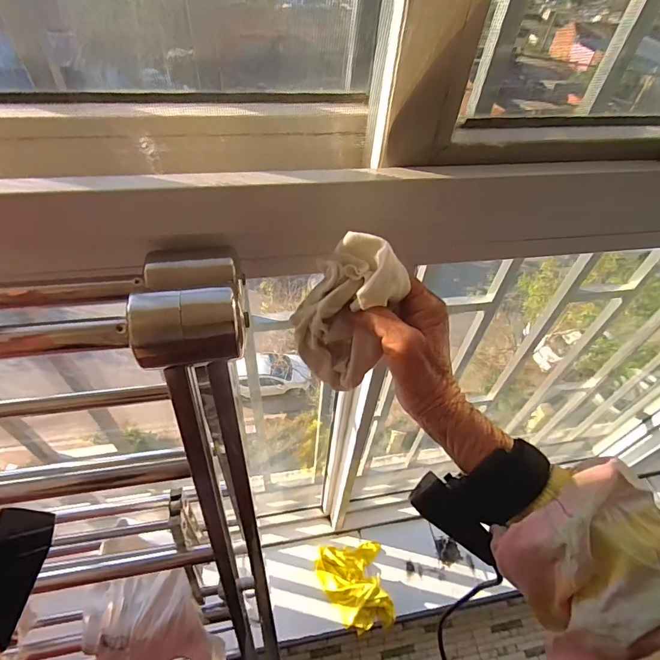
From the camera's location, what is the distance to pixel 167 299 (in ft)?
0.85

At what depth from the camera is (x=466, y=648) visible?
3.442 feet

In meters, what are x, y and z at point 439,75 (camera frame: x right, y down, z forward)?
(0.074, -0.171, 0.274)

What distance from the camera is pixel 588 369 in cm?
110.1

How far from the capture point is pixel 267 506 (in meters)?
1.06

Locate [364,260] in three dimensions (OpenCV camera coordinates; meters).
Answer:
(0.025, -0.051, 0.295)

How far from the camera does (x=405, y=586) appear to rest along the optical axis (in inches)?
40.14

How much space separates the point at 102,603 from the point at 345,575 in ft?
2.17

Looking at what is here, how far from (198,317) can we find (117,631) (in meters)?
0.45

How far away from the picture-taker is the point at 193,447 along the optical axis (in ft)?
1.03

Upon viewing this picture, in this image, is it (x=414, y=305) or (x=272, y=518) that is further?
(x=272, y=518)

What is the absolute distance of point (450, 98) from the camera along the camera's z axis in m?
0.29

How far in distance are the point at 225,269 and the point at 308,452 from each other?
38.53 inches

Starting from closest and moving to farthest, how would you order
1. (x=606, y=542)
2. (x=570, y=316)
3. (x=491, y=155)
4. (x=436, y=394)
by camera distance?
(x=606, y=542), (x=436, y=394), (x=491, y=155), (x=570, y=316)

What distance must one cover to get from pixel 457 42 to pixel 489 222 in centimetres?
15.7

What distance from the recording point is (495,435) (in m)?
0.28

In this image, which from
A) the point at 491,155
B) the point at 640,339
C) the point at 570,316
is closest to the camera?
the point at 491,155

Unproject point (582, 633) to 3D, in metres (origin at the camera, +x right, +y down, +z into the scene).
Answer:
(0.140, 0.169, 0.226)

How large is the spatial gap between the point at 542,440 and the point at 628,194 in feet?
3.47

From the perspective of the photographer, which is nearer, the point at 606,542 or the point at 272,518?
the point at 606,542

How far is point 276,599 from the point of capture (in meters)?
0.98

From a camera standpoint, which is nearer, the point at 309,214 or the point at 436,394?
the point at 436,394

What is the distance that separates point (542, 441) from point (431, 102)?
48.49 inches
